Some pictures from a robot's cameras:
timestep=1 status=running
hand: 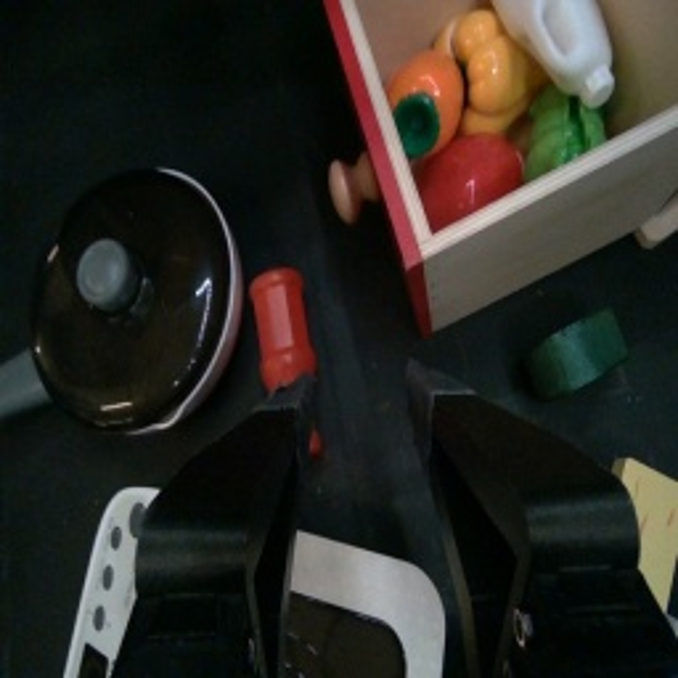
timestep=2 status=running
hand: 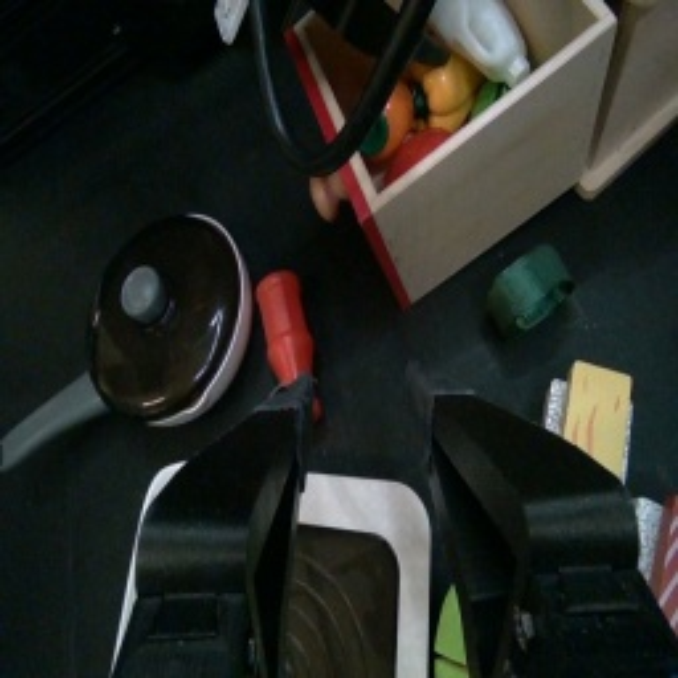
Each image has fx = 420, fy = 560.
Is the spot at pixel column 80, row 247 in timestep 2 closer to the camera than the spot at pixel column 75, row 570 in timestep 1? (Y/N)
N

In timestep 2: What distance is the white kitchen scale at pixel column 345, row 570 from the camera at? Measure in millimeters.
roughly 215 mm

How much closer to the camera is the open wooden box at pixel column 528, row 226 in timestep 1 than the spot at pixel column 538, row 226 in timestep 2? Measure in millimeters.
107 mm

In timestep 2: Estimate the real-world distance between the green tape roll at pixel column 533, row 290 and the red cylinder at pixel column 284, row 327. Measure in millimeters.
roughly 145 mm

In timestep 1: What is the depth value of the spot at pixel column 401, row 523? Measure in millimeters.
roughly 221 mm

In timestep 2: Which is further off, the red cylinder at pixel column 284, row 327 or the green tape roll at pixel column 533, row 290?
the red cylinder

